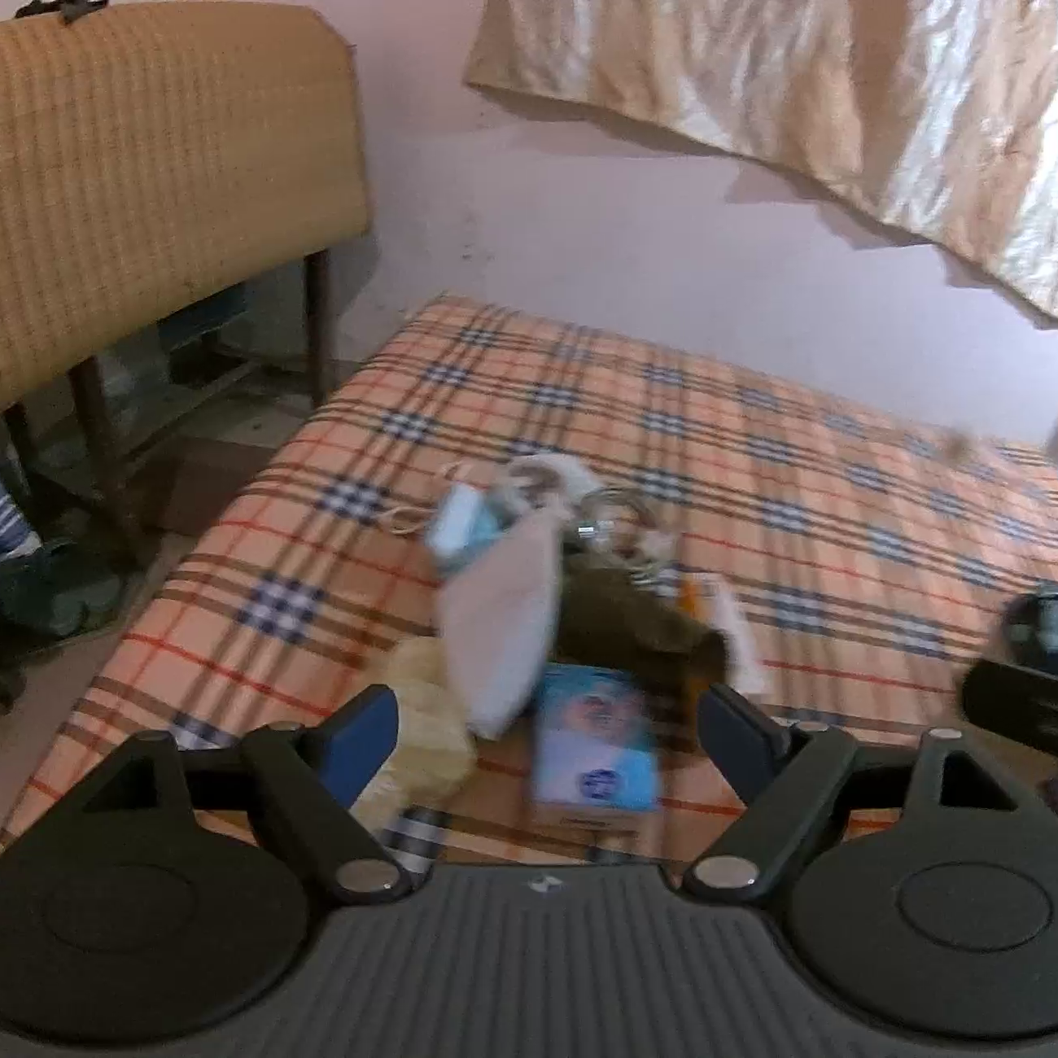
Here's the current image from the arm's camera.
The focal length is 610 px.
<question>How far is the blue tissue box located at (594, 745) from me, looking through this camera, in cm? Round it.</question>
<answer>Approx. 26 cm</answer>
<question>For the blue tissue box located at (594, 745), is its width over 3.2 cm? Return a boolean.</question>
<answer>True</answer>
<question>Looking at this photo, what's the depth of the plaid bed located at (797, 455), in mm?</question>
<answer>Approx. 518 mm</answer>
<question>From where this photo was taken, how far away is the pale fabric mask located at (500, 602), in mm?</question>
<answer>Approx. 265 mm</answer>
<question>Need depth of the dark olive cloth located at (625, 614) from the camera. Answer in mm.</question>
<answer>Approx. 286 mm</answer>
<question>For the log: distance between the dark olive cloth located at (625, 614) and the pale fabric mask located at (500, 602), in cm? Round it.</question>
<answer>Approx. 6 cm</answer>
